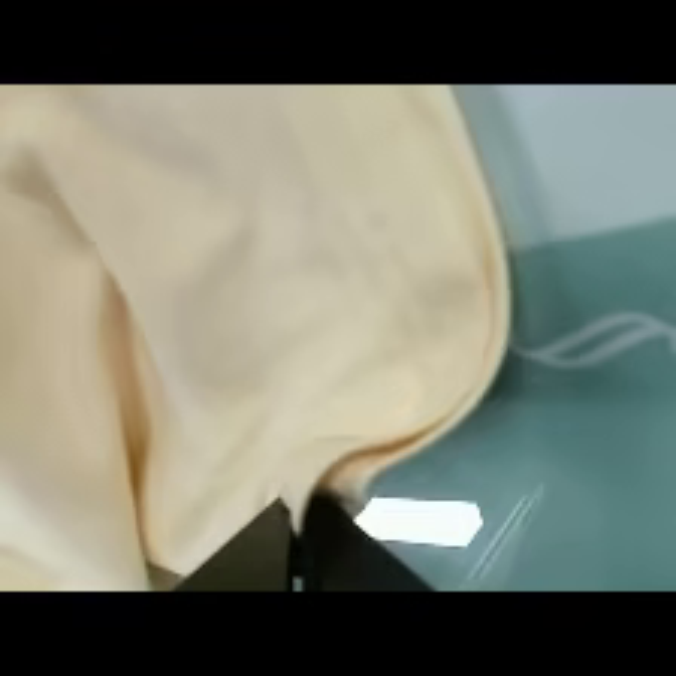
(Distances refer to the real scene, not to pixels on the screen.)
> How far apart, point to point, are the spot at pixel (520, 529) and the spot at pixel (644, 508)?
3.0 centimetres
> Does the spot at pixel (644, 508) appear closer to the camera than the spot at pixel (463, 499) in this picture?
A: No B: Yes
B: Yes
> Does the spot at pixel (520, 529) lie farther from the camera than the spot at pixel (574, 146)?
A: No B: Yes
B: Yes
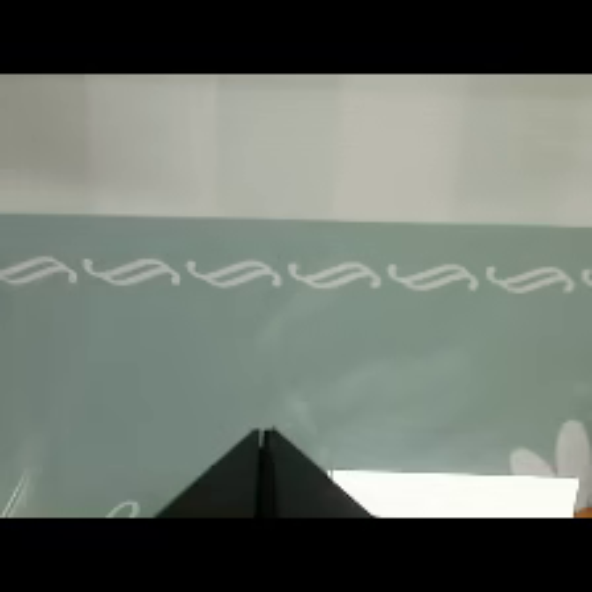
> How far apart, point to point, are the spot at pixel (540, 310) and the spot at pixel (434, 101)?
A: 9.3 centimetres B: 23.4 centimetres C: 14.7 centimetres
A: 9.3 centimetres
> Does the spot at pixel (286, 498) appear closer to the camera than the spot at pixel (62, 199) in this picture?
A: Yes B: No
A: Yes
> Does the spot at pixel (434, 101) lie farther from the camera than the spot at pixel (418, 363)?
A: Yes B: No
B: No
